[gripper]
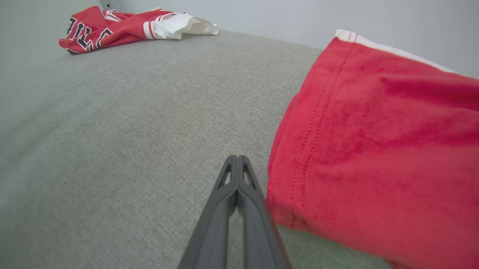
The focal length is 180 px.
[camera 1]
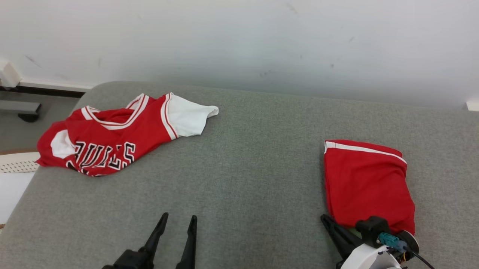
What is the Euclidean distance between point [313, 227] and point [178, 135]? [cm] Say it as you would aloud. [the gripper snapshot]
twelve centimetres
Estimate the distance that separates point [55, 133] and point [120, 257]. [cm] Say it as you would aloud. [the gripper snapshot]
fifteen centimetres
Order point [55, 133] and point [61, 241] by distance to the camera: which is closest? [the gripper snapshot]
point [61, 241]
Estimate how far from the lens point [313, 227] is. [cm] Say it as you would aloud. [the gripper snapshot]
eight centimetres
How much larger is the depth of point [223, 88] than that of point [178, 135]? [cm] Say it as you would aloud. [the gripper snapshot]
four centimetres
